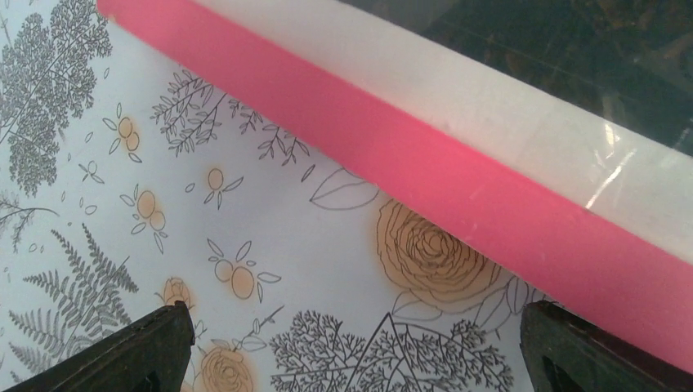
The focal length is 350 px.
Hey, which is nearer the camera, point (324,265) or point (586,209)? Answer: Point (586,209), it seems.
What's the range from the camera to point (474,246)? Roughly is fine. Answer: About 9 centimetres from the camera.
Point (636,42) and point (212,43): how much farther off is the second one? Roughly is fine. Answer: 5 centimetres behind.
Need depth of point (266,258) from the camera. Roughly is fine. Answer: 13 centimetres from the camera.
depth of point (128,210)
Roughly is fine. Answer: Looks like 16 centimetres.
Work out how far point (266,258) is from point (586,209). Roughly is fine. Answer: Roughly 10 centimetres.
